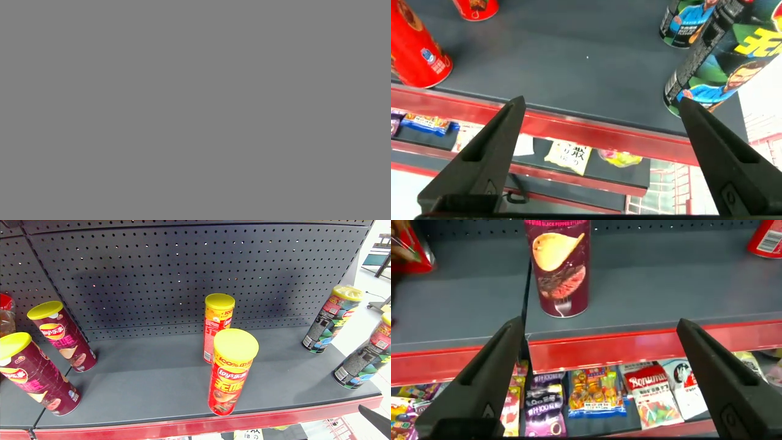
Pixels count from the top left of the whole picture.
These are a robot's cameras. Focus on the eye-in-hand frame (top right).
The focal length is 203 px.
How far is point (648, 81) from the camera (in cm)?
29.0
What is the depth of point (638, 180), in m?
0.630
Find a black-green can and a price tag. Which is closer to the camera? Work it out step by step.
Black-green can: pixel (721, 67), depth ≈ 17.6 cm
Price tag: pixel (568, 152), depth ≈ 64.2 cm
Comparison: 17.6 < 64.2
Closer: black-green can
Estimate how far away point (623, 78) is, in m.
0.293
